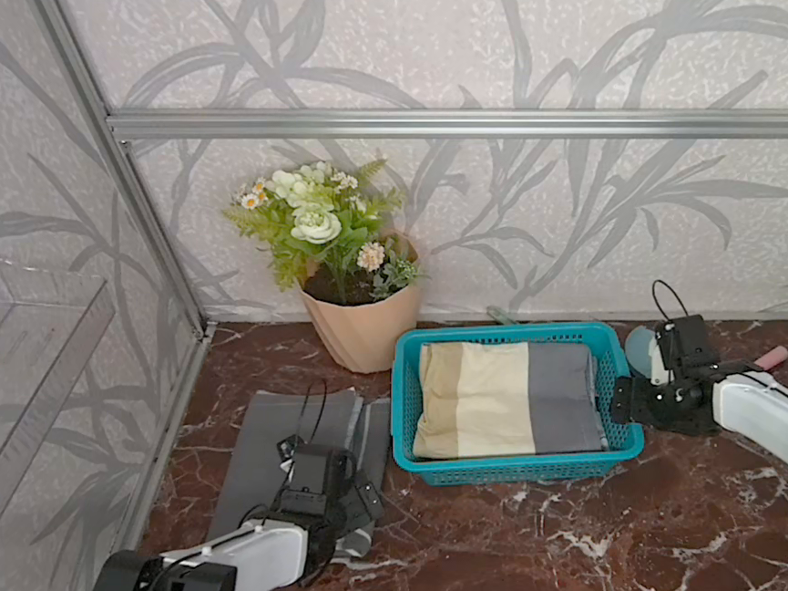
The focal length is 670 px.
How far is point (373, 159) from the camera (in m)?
1.028
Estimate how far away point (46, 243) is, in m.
0.869
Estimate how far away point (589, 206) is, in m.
1.102
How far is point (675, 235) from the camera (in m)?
1.148
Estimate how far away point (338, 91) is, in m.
0.948
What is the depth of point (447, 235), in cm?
114.3
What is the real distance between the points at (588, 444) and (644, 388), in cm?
11.5
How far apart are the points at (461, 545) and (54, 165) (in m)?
0.746
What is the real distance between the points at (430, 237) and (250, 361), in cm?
38.3
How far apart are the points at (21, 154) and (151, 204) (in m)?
0.244
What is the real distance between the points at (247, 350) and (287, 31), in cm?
53.8
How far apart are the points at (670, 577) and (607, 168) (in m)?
0.619
